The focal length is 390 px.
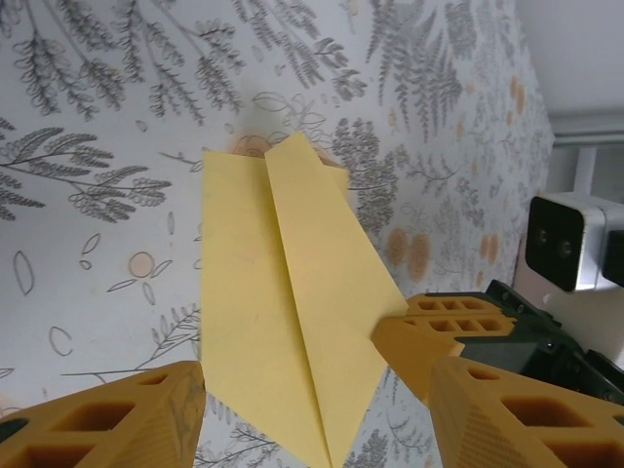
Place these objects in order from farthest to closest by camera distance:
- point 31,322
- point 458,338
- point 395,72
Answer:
1. point 395,72
2. point 458,338
3. point 31,322

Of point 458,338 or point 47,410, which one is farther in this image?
point 458,338

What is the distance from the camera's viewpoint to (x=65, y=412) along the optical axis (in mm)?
67

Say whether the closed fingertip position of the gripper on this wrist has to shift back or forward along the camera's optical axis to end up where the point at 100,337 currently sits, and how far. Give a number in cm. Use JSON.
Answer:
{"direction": "forward", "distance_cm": 3.6}

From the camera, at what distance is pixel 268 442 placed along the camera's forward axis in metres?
0.200

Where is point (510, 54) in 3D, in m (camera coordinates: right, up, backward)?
(0.239, 0.212, -0.448)

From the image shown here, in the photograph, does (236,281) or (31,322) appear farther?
(236,281)

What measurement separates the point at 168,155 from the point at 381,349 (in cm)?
13.1

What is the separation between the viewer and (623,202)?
0.663 m

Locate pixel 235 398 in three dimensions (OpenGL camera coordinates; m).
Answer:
(-0.034, -0.077, -0.179)

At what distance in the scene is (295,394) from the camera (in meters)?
0.212

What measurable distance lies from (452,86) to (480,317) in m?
0.223

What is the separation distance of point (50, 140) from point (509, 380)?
135 mm

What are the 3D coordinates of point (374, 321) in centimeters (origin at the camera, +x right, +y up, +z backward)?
(3.4, -4.4, -19.3)

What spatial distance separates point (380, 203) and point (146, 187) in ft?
0.532

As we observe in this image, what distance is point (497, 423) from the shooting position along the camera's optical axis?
61mm

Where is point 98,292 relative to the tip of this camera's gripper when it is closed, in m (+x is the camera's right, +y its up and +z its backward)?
(-0.072, 0.015, -0.034)

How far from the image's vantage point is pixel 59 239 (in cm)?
11.7

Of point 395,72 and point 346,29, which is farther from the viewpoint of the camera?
point 395,72

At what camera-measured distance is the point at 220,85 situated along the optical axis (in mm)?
155

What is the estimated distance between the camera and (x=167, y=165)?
0.464ft

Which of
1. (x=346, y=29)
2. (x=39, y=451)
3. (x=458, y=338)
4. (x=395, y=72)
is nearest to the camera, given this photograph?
(x=39, y=451)

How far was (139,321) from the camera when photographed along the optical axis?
0.140m

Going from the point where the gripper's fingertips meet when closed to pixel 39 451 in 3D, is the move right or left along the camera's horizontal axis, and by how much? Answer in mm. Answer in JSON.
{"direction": "left", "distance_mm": 44}

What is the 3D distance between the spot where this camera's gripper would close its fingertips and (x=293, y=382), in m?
0.126

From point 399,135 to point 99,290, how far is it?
0.699 feet

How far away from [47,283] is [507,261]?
1.837 ft
